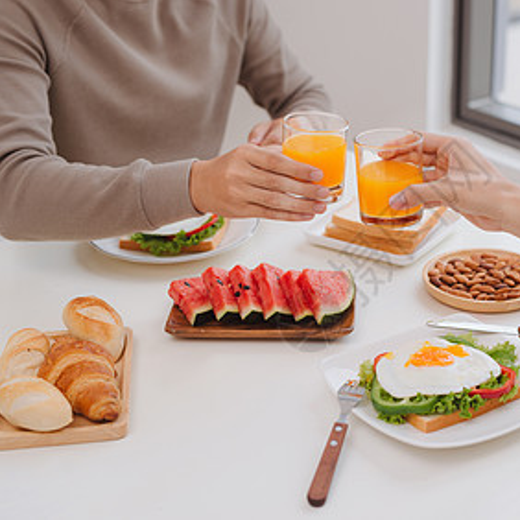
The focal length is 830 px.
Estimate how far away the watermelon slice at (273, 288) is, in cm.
136.1
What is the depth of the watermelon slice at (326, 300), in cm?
136.4
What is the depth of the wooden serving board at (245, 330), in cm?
134.3
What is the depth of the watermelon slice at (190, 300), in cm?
135.9
